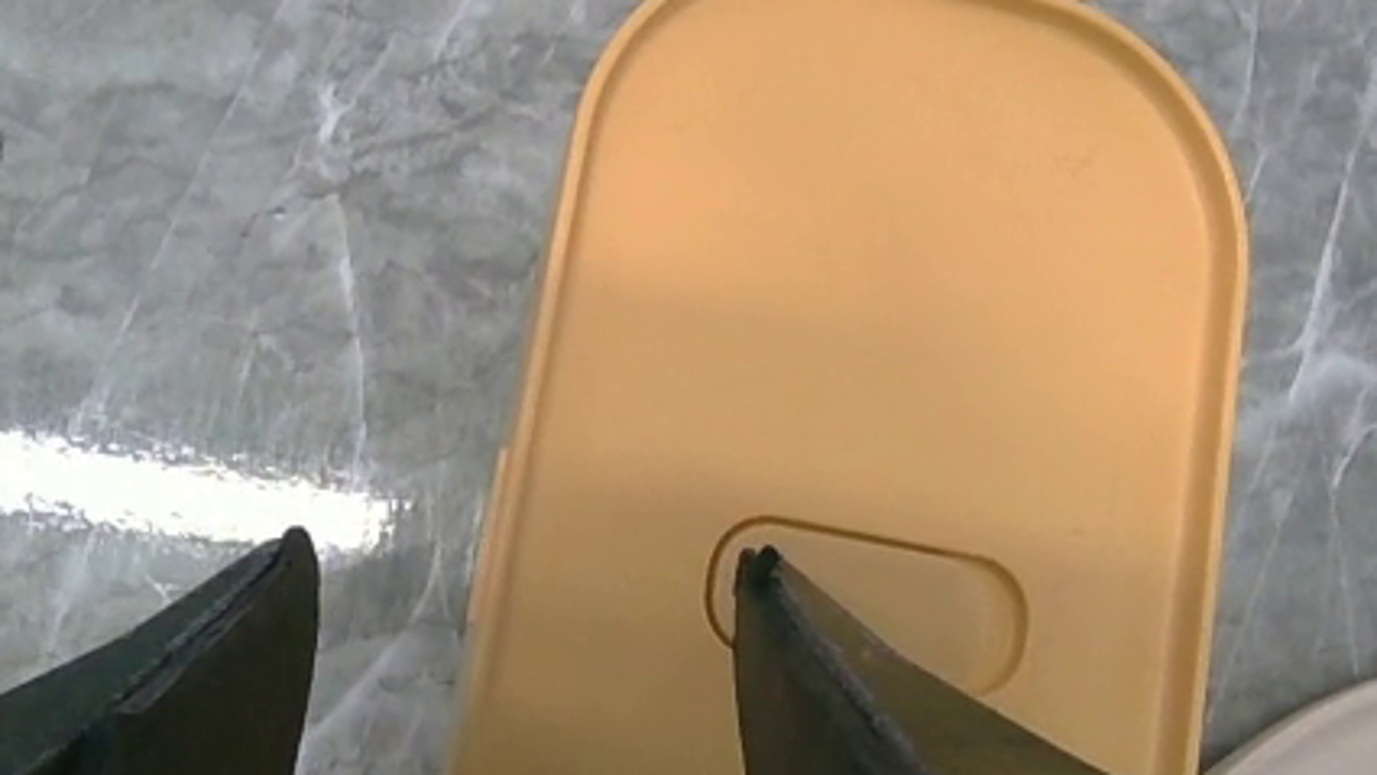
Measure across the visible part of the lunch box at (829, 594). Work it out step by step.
Actual span: about 10.5 cm
Edge pixels: (483, 541), (1209, 654)
Span in pixels = sqrt((1209 - 483)^2 + (654 - 541)^2) = 735 px
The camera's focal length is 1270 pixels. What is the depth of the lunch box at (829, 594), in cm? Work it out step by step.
Depth = focal length * actual span / span in pixels = 1270 * 10.5 / 735 = 18.1 cm
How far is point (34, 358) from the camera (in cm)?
21.4
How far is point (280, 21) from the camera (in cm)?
22.6
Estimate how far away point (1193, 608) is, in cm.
18.1
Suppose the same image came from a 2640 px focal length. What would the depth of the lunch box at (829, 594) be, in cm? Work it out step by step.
Depth = focal length * actual span / span in pixels = 2640 * 10.5 / 735 = 37.7 cm
